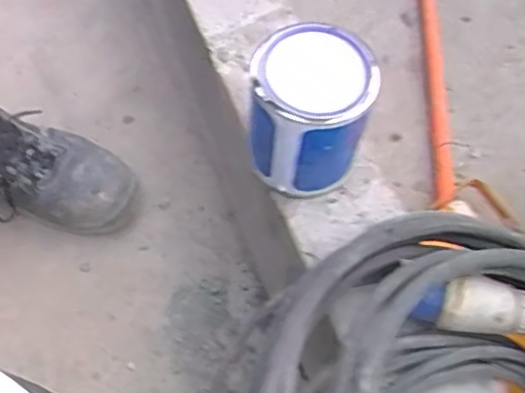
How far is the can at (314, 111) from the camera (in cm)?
56.2
